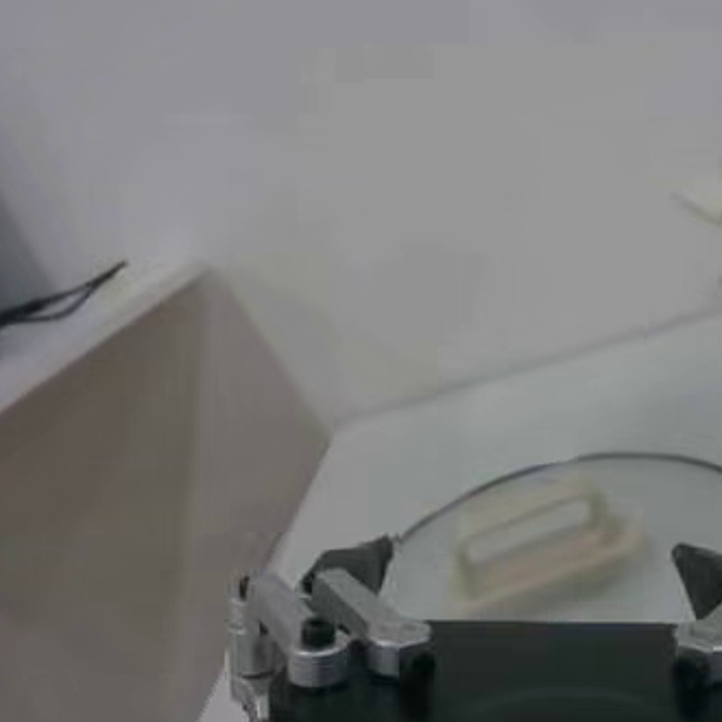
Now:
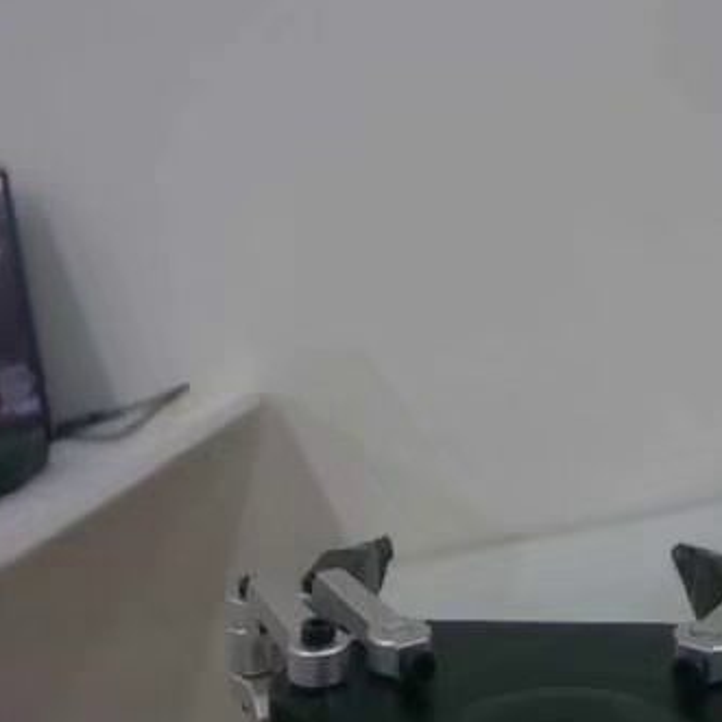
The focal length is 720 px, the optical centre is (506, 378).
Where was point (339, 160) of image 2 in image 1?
[245, 12]
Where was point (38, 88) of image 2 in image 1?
out of view
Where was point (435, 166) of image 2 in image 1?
[346, 13]
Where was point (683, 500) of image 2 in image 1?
[620, 335]
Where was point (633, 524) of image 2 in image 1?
[574, 361]
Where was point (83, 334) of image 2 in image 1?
[7, 220]
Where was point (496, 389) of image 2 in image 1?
[432, 242]
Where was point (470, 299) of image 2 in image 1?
[397, 153]
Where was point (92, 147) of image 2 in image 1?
out of view
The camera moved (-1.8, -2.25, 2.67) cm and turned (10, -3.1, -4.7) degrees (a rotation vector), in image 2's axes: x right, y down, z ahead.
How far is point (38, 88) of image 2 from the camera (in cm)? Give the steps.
Same point in image 1: out of view, so can't triangulate
Depth by eye ≈ 64.8 cm
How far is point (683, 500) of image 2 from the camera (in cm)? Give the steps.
Same point in image 1: (620, 335)
Lens distortion: small
Without the rotation = (620, 335) rotated by (-10, 3.1, 4.7) degrees = (659, 472)
Disparity in y = 472 − 500 = -28 px
Pixels from centre = 472 − 378 = 94 px
Depth = (focal length × move down − pixels from centre × move ahead) ÷ disparity = (720 × (-2.25) − 94 × 2.67) ÷ (-28) = (-1620 − 250.98) ÷ (-28) = -1870.98 ÷ (-28) = 66.8 cm
